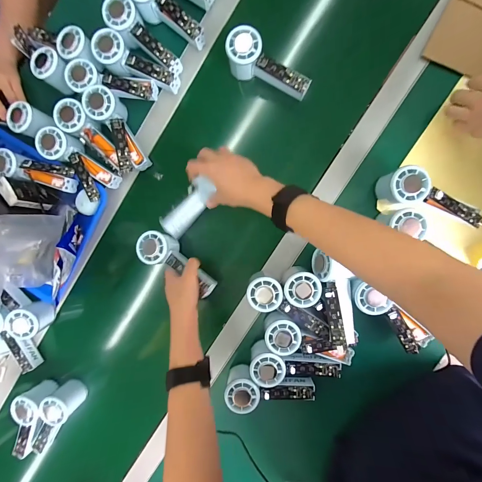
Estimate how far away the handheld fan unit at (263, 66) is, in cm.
43.6
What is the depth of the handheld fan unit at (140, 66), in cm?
47.2
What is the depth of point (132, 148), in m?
0.453
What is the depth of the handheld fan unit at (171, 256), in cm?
45.9
